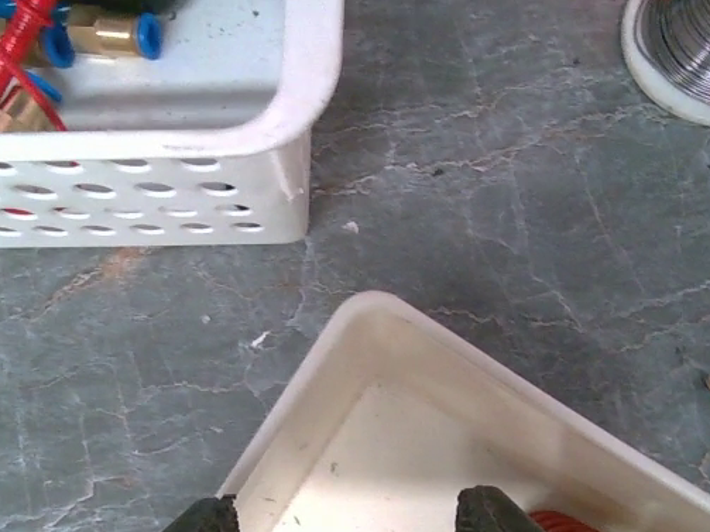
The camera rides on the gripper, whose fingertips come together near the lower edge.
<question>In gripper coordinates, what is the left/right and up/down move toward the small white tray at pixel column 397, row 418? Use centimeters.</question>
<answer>Shift 1.8 centimeters right and 2.5 centimeters down.</answer>
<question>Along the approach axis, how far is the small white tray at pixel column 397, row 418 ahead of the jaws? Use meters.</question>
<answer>Approx. 0.066 meters.</answer>
